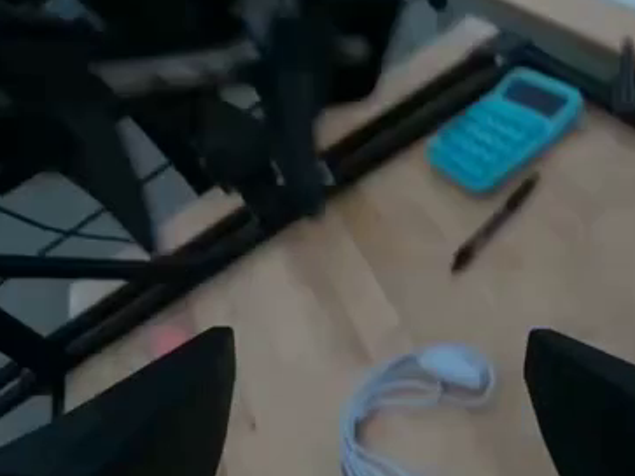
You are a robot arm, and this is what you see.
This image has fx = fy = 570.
For the surface at [459, 307] and the surface at [67, 366], which is farther from the camera? Answer in a sentence.
Answer:
Of the surface at [459, 307] and the surface at [67, 366], the more remote from the camera is the surface at [67, 366].
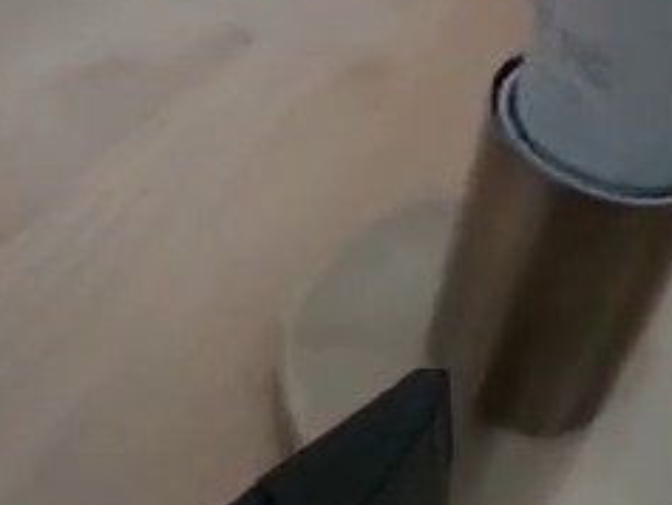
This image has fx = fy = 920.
For the surface at [129, 236] and the surface at [571, 245], which is farther from the camera? Answer in a sentence.
Answer:
Of the surface at [129, 236] and the surface at [571, 245], the more remote from the camera is the surface at [129, 236].
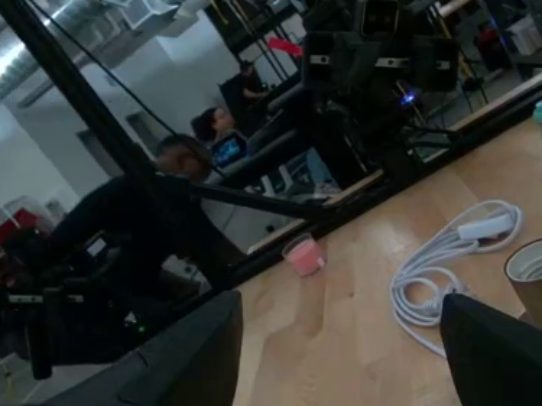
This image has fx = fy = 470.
For the surface at [347, 133] and the surface at [246, 61], which is farther from the camera? Answer in a sentence.
Answer:
Of the surface at [347, 133] and the surface at [246, 61], the more remote from the camera is the surface at [246, 61].
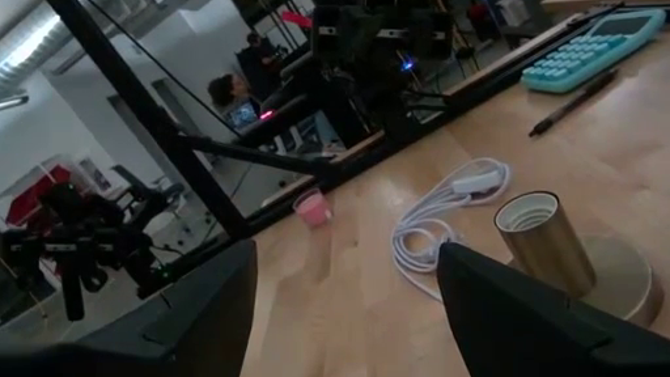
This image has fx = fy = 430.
For the surface at [384, 267] and the surface at [257, 206], which is farther from the camera? Answer in a sentence.
Answer:
Of the surface at [384, 267] and the surface at [257, 206], the more remote from the camera is the surface at [257, 206].
